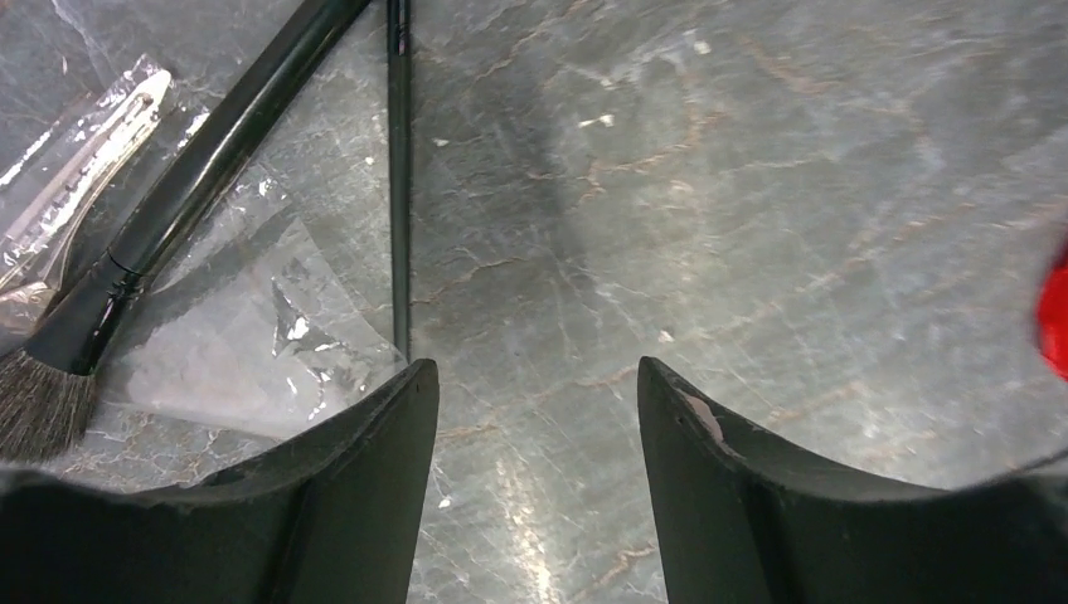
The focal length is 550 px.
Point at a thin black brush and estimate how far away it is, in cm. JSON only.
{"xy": [402, 271], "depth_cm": 16.6}
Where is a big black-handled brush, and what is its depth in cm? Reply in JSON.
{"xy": [45, 371], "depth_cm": 16.3}
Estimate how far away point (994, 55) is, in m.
0.153
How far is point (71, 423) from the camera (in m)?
0.174
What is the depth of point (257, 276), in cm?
16.7
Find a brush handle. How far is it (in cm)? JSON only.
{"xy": [190, 185], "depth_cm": 14.7}
